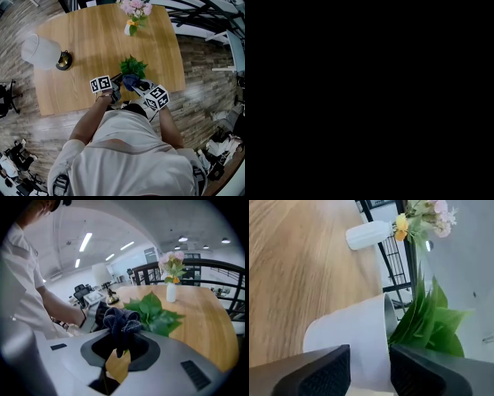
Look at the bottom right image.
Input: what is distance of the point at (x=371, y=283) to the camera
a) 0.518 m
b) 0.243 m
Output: a
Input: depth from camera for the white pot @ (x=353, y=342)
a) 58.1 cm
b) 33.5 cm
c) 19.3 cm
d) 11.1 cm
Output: d
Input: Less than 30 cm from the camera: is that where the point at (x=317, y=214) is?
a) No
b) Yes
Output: b
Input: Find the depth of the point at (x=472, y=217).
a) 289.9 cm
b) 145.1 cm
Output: a
